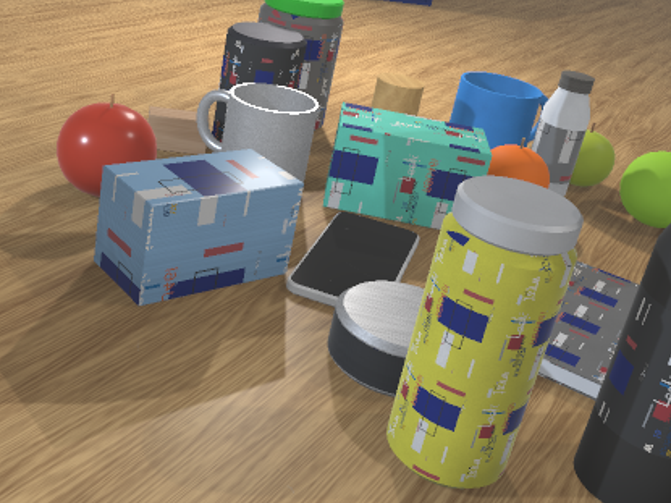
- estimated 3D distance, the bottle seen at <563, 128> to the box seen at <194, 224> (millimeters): 430
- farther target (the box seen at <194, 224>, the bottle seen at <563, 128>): bottle
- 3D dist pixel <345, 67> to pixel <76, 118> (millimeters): 577
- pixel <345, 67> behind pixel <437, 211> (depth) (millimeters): 421
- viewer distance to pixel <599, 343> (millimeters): 620
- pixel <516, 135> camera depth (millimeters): 909
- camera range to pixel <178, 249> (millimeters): 566
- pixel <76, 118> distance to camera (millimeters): 661
